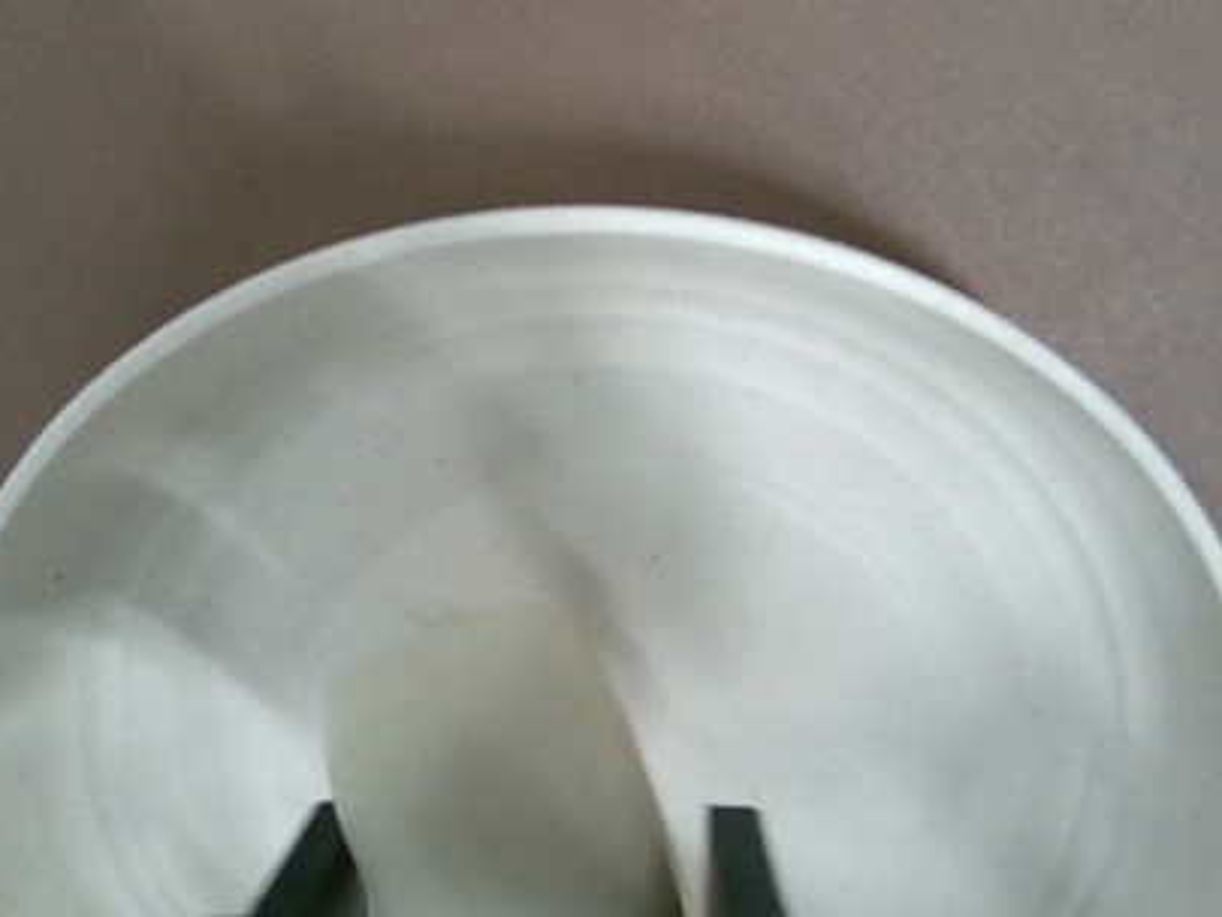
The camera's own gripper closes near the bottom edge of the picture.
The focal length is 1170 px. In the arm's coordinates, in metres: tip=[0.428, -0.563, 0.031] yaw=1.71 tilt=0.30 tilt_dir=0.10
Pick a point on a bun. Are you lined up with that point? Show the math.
Bun: at (505, 864)
Going straight down, the gripper lands at: (533, 913)
Gap right in the image ≈ -0.002 m
Gap up in the image ≈ 0.021 m
Image right, in the arm's axes = (cos(yaw), sin(yaw)) = (cos(1.71), sin(1.71)) = (-0.139, 0.990)
Image up, in the arm's axes = (-sin(yaw), cos(yaw)) = (-0.990, -0.139)
Move = gap right × image right + gap up × image up = -0.002 × (-0.139, 0.990) + 0.021 × (-0.990, -0.139) = (-0.021, -0.005) m
Goal = tip + move = (0.428, -0.563) + (-0.021, -0.005) = (0.407, -0.568) m
Distance to move = √((-0.021)² + (-0.005)²) = 0.022 m
Lined up (within 0.02 m)? 0.022 ≥ 0.02, so no
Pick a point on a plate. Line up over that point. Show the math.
Plate: at (840, 487)
Going straight down, the gripper lands at: (533, 913)
Gap right in the image ≈ 0.044 m
Gap up in the image ≈ 0.054 m
Image right, in the arm's axes = (cos(yaw), sin(yaw)) = (cos(1.71), sin(1.71)) = (-0.139, 0.990)
Image up, in the arm's axes = (-sin(yaw), cos(yaw)) = (-0.990, -0.139)
Move = gap right × image right + gap up × image up = 0.044 × (-0.139, 0.990) + 0.054 × (-0.990, -0.139) = (-0.060, 0.036) m
Goal = tip + move = (0.428, -0.563) + (-0.060, 0.036) = (0.368, -0.527) m
Distance to move = √((-0.060)² + 0.036²) = 0.070 m
Lined up before moving (within 0.02 m)? 0.070 ≥ 0.02, so no
